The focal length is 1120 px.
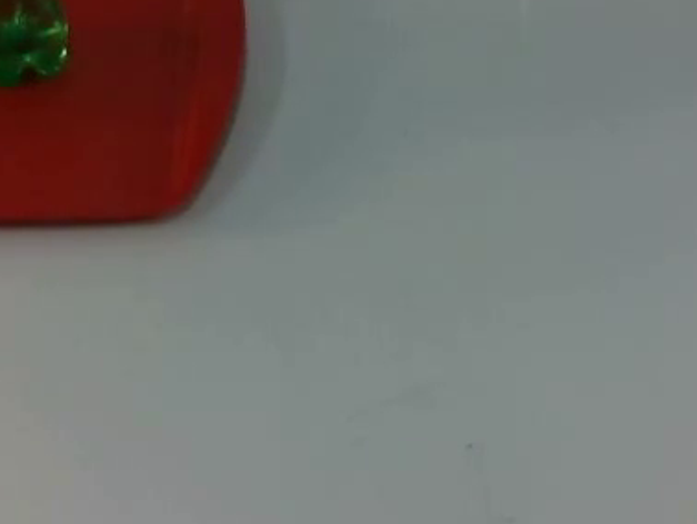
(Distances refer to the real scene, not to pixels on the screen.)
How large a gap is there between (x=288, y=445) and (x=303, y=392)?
2.8cm

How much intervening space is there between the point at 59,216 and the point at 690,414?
0.303m

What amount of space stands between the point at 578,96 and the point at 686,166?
7.4 cm

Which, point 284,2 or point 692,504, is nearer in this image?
point 692,504

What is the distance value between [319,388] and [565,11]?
30.7 centimetres

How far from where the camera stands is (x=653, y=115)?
0.605m

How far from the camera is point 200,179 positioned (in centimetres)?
55.7

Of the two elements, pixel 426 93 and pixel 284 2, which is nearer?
pixel 426 93

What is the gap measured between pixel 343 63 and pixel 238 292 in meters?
0.178

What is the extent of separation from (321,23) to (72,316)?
24.9cm

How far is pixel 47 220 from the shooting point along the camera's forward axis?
21.33 inches

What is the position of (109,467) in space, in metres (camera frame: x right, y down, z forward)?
(-0.097, 0.084, 0.454)

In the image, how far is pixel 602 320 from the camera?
50.7 centimetres

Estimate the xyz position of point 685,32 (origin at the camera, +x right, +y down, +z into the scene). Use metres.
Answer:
(0.191, -0.130, 0.655)

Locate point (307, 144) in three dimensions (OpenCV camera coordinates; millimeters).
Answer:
(-22, -61, 589)

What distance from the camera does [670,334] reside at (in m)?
0.502

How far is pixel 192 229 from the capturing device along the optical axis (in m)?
0.547

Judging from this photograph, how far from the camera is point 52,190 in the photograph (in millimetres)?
562

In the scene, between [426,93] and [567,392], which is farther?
[426,93]

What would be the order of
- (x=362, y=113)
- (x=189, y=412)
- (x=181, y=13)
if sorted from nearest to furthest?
(x=189, y=412)
(x=362, y=113)
(x=181, y=13)

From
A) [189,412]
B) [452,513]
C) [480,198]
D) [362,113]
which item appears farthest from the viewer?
[362,113]

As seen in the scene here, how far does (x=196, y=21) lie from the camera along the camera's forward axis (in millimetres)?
654

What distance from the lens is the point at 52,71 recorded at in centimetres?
62.1
